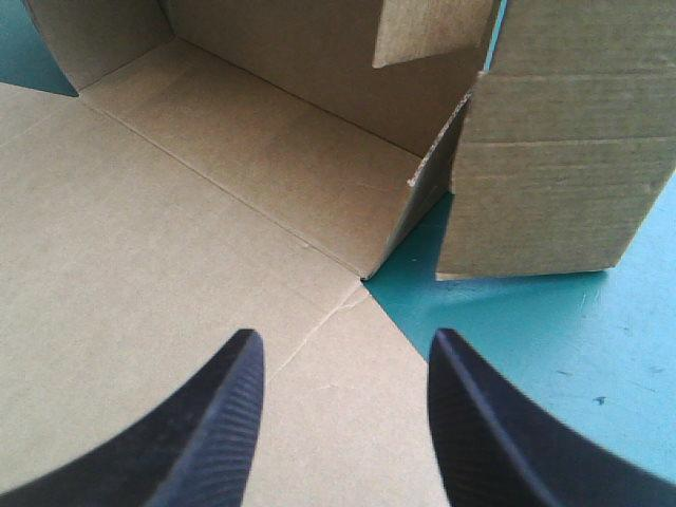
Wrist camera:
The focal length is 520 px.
Which is closest to the camera between the spot at pixel (x=373, y=288) and the spot at pixel (x=360, y=152)? Return JSON.
=> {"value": "spot at pixel (x=373, y=288)"}
depth check: the spot at pixel (x=251, y=381) vs the spot at pixel (x=110, y=372), which is farther
Return JSON.
=> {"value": "spot at pixel (x=110, y=372)"}
please estimate depth for the spot at pixel (x=574, y=248)
Measure in centimeters. Return JSON.
=> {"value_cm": 26.9}
Estimate the distance that separates the spot at pixel (x=490, y=429) and the spot at pixel (x=110, y=372). Measure in centimeters. Return JSON.
=> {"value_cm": 23.7}
Find the distance between the spot at pixel (x=360, y=152) and the spot at pixel (x=574, y=248). Measure in centimeters. Return JSON.
=> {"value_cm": 14.7}
Which is the more faraway one, the spot at pixel (x=586, y=346) or the spot at pixel (x=490, y=429)? Return JSON.
=> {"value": "spot at pixel (x=586, y=346)"}
